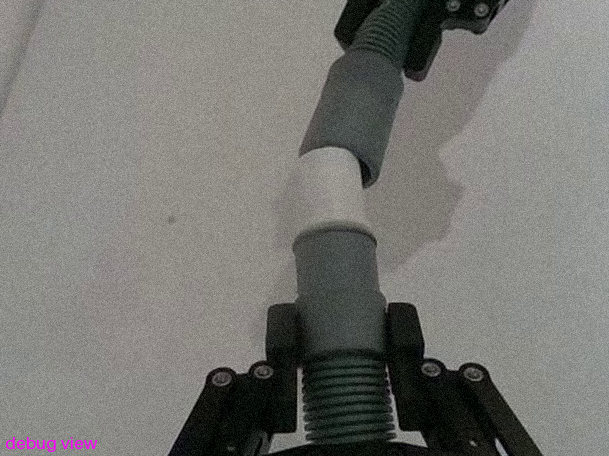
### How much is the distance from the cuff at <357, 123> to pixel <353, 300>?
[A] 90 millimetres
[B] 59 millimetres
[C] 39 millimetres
B

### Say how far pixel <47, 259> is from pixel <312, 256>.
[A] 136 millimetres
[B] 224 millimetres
B

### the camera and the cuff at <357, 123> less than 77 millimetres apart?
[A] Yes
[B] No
B

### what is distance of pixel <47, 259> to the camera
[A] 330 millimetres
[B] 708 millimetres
A

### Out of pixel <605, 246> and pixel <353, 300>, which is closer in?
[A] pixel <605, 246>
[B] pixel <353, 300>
B

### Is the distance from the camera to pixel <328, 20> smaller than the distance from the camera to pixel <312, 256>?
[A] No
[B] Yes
A

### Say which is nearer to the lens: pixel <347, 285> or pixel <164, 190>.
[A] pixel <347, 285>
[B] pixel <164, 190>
A

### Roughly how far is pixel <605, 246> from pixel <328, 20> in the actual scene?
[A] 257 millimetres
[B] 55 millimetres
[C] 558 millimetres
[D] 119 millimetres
A

